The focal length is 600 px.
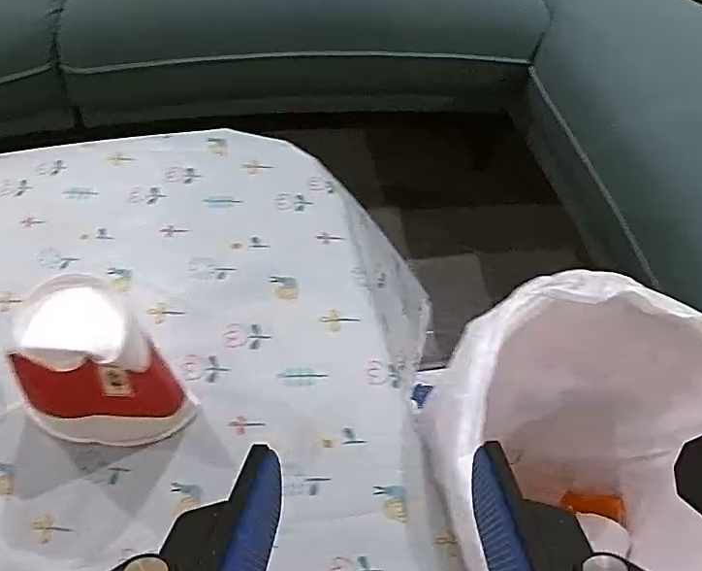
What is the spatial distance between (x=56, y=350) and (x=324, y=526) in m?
0.144

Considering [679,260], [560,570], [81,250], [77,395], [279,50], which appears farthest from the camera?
[279,50]

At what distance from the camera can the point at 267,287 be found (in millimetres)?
343

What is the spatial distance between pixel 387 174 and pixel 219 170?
2.349 ft

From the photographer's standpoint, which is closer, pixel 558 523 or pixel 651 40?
pixel 558 523

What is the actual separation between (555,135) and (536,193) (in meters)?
0.346

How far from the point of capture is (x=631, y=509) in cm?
43.6

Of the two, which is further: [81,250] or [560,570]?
[81,250]

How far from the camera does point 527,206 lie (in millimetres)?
1098

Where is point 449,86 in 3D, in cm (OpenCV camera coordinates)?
(14.5, -29.7, 85.0)

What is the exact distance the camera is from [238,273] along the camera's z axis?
345 mm

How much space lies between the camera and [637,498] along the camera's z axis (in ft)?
1.408

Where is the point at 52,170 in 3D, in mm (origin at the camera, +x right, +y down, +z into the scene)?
(-209, -81, 377)

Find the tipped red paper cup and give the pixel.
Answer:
(94, 376)

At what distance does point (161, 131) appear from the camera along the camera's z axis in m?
0.847

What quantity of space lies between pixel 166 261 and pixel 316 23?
1.675ft

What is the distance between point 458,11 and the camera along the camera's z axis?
30.46 inches

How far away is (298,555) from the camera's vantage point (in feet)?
0.828
